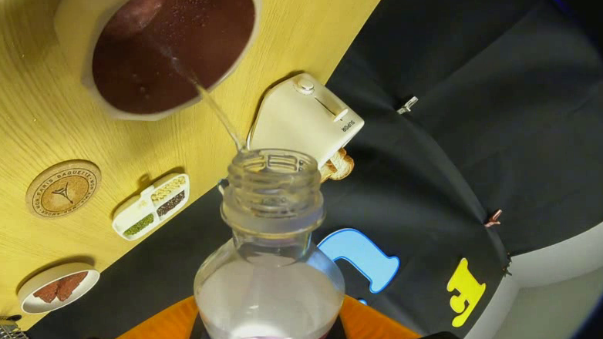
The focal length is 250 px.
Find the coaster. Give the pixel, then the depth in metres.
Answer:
(62, 188), 0.167 metres

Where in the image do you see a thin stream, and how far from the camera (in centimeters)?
[215, 107], 33.3 centimeters

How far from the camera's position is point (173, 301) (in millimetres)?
521

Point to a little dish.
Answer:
(58, 288)

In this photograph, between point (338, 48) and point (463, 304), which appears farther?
point (463, 304)

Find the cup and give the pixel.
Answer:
(165, 41)

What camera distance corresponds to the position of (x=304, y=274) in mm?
89

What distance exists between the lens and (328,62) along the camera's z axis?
0.543 meters

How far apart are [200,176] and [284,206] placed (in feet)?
1.507

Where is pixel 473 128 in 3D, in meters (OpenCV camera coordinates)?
(0.774, -0.223, 0.924)

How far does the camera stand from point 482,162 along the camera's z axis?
98.4 cm

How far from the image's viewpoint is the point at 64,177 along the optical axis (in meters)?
0.163

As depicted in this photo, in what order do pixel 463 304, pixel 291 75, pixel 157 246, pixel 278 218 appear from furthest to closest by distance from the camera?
1. pixel 463 304
2. pixel 157 246
3. pixel 291 75
4. pixel 278 218

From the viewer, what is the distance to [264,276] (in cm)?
8.4

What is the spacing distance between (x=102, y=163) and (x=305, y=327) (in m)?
0.266

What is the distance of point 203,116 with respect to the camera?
32.6cm

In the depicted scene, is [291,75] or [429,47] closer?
[291,75]

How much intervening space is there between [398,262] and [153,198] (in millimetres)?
801

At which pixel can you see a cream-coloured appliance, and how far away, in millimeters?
(308, 119), 404 millimeters

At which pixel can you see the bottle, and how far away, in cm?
[269,284], 8.3 cm

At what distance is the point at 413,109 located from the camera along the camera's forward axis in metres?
1.029

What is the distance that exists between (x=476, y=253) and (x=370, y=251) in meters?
0.666

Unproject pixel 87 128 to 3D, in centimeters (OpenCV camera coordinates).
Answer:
(-18.6, -4.7, 16.2)
